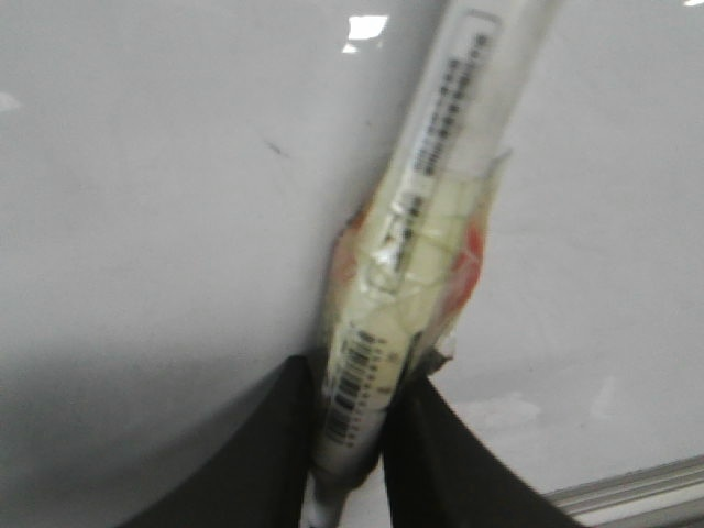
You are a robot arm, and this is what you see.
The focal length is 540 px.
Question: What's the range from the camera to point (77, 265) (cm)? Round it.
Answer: 10 cm

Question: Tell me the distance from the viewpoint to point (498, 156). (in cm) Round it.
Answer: 11 cm

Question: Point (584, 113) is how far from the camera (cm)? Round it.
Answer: 11 cm

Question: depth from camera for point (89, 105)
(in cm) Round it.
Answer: 9 cm

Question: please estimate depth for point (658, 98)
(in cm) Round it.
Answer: 11 cm

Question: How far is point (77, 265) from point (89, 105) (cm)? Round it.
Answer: 3 cm

